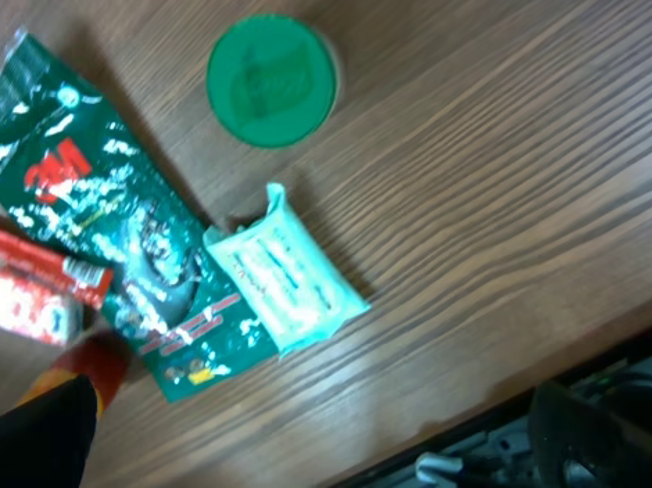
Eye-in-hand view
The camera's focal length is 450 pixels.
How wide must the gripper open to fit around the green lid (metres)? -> 0.064 meters
